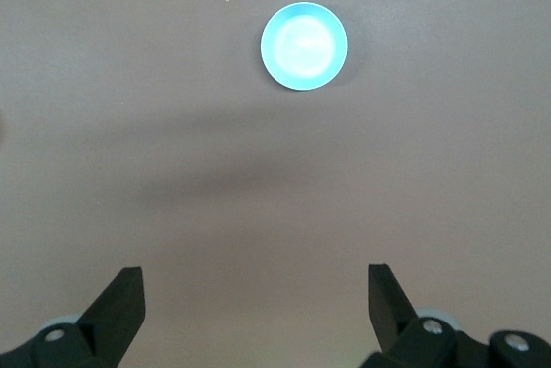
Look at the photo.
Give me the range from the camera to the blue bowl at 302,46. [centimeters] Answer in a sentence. The estimated depth of the blue bowl at 302,46 from the camera is 56.9 centimeters.
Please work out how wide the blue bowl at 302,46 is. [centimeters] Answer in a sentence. The width of the blue bowl at 302,46 is 12.6 centimeters.
